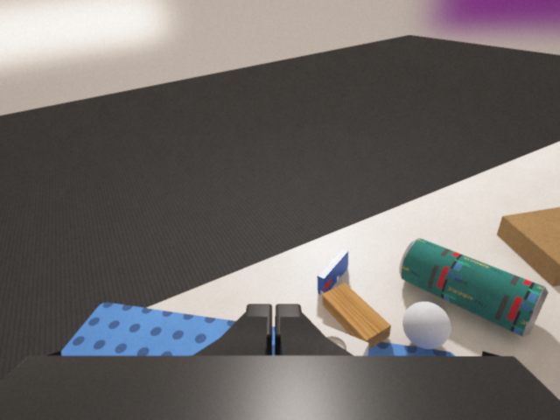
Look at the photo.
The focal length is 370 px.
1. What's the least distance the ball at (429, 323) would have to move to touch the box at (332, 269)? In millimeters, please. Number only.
91
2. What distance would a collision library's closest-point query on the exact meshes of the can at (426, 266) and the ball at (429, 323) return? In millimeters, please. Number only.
28
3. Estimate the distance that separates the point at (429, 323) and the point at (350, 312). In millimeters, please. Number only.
78
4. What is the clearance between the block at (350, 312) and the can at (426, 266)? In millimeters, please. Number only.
58
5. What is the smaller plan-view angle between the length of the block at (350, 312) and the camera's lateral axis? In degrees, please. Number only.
60
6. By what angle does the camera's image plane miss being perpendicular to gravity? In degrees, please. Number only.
57
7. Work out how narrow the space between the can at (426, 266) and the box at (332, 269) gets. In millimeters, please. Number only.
62
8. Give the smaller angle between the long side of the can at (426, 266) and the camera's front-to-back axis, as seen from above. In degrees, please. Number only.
44
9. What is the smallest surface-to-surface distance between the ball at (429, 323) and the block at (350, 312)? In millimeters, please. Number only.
11
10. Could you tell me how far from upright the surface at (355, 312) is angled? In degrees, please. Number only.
90
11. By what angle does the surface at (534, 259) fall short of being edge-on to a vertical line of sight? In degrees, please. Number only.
0
